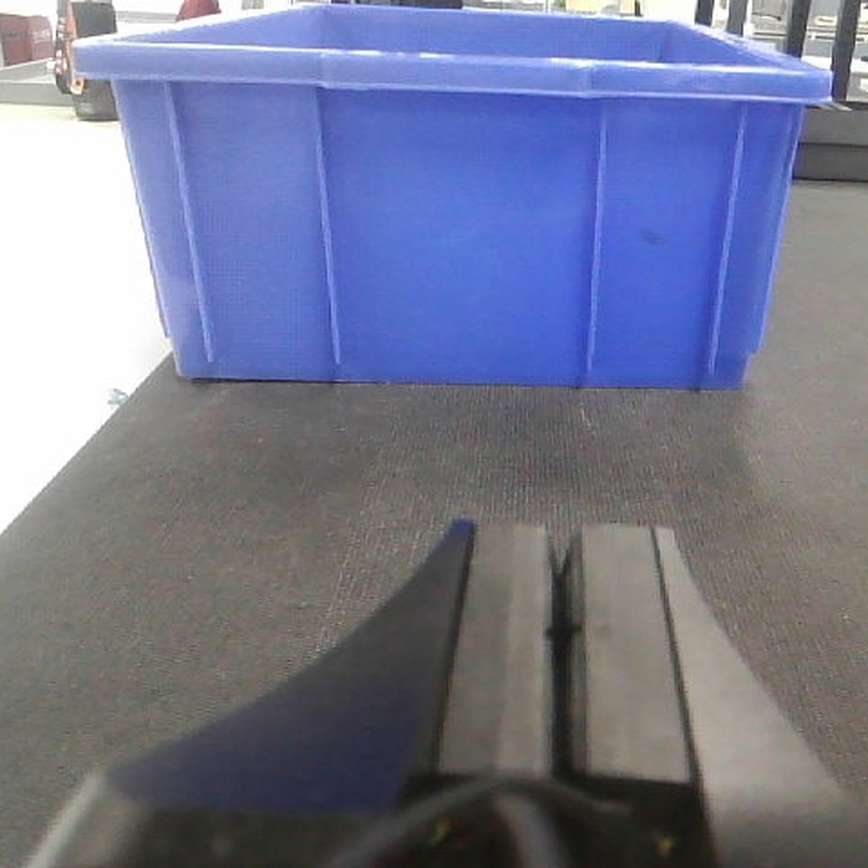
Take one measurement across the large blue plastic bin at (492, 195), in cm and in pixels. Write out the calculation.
True size ~ 31.4 cm
Opposite edges: (139, 189), (784, 201)
Size in pixels = sqrt((784 - 139)**2 + (201 - 189)**2) = 645 px
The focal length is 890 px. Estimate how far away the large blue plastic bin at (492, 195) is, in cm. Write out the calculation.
Depth = focal length * true size / size in pixels = 890 * 31.4 / 645 = 43.3 cm
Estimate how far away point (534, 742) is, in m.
0.07
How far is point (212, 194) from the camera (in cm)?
42.8
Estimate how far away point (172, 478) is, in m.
0.39
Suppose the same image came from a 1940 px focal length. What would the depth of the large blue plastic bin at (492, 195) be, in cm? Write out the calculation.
Depth = focal length * true size / size in pixels = 1940 * 31.4 / 645 = 94.4 cm
